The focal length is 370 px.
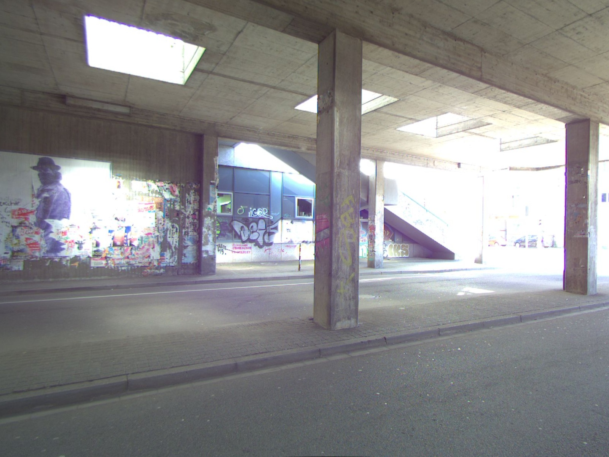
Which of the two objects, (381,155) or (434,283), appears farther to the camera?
(381,155)

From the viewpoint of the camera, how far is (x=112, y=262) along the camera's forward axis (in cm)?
1149

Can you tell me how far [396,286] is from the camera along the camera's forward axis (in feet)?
32.8

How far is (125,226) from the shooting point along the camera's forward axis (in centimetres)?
1167

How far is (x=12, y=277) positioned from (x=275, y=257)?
9571mm

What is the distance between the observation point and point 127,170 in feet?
38.3

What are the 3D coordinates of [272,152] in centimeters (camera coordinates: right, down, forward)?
(-130, -301, 1576)

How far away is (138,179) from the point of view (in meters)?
11.8

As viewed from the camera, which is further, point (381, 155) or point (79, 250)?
point (381, 155)

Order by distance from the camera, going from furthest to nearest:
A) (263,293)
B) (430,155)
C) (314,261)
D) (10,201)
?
(430,155)
(10,201)
(263,293)
(314,261)

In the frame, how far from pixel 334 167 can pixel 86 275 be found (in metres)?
9.17

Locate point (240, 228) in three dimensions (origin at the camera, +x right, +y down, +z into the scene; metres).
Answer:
(-2.81, 0.01, 16.93)

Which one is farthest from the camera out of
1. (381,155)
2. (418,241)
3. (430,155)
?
(418,241)

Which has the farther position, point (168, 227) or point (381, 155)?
point (381, 155)

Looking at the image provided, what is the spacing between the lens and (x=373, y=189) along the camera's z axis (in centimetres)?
1568

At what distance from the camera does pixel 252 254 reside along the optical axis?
56.1ft

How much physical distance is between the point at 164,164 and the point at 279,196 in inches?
254

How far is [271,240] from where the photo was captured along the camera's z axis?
692 inches

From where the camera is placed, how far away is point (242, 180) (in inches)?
664

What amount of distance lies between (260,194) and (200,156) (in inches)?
205

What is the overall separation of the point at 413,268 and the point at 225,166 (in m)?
9.08

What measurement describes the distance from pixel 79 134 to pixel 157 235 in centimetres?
341

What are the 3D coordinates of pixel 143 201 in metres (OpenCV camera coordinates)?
(-4.90, -0.79, 11.88)
